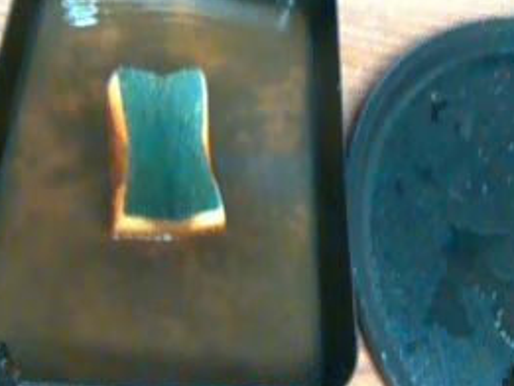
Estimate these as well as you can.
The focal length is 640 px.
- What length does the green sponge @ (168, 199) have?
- 8.9 centimetres
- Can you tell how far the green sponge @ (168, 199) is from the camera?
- 31.5 centimetres
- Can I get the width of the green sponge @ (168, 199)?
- 4.9 centimetres
